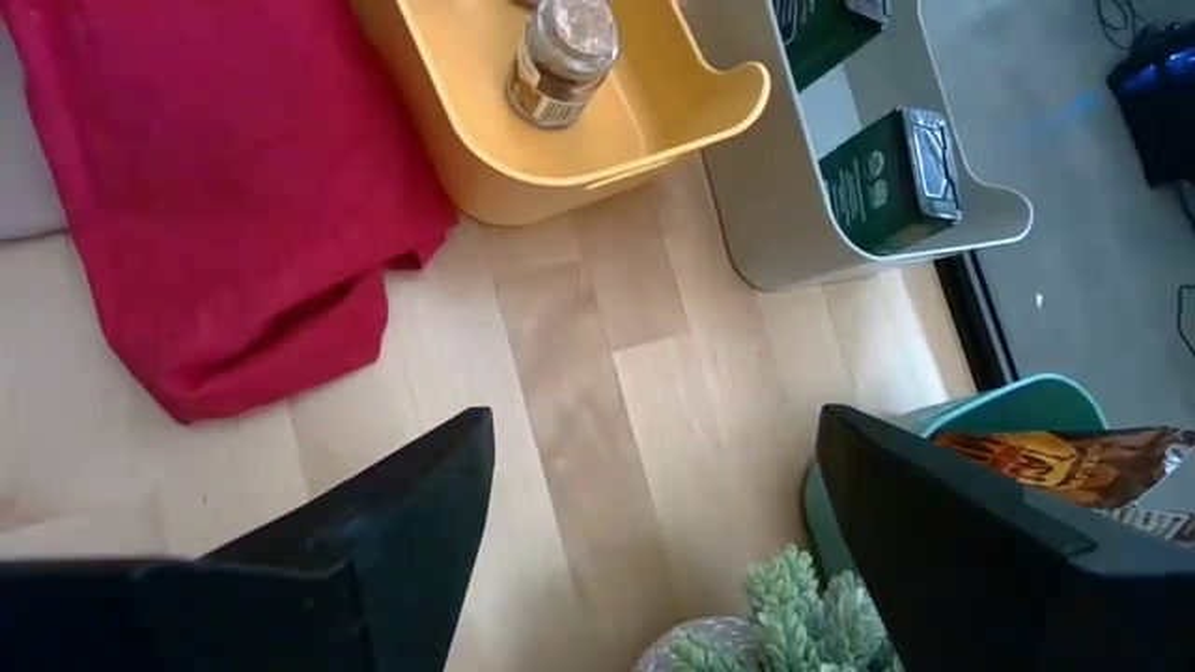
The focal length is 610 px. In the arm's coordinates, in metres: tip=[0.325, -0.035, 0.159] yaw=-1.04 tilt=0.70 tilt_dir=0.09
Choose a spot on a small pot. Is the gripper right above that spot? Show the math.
Small pot: at (695, 641)
Spot straight below the gripper: (489, 470)
Gap right in the image ≈ 0.065 m
Gap up in the image ≈ -0.060 m
Image right, in the arm's axes = (cos(yaw), sin(yaw)) = (cos(-1.04), sin(-1.04)) = (0.506, -0.862)
Image up, in the arm's axes = (-sin(yaw), cos(yaw)) = (0.862, 0.506)
Move = gap right × image right + gap up × image up = 0.065 × (0.506, -0.862) + (-0.060) × (0.862, 0.506) = (-0.019, -0.086) m
Goal = tip + move = (0.325, -0.035) + (-0.019, -0.086) = (0.306, -0.121) m
Distance to move = √((-0.019)² + (-0.086)²) = 0.088 m
Lined up (within 0.02 m)? 0.088 ≥ 0.02, so no
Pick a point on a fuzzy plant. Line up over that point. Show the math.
Fuzzy plant: at (801, 626)
Spot straight below the gripper: (489, 470)
Gap right in the image ≈ 0.091 m
Gap up in the image ≈ -0.052 m
Image right, in the arm's axes = (cos(yaw), sin(yaw)) = (cos(-1.04), sin(-1.04)) = (0.506, -0.862)
Image up, in the arm's axes = (-sin(yaw), cos(yaw)) = (0.862, 0.506)
Move = gap right × image right + gap up × image up = 0.091 × (0.506, -0.862) + (-0.052) × (0.862, 0.506) = (0.001, -0.105) m
Goal = tip + move = (0.325, -0.035) + (0.001, -0.105) = (0.326, -0.140) m
Distance to move = √(0.001² + (-0.105)²) = 0.105 m
Already lined up (within 0.02 m)? 0.105 ≥ 0.02, so no
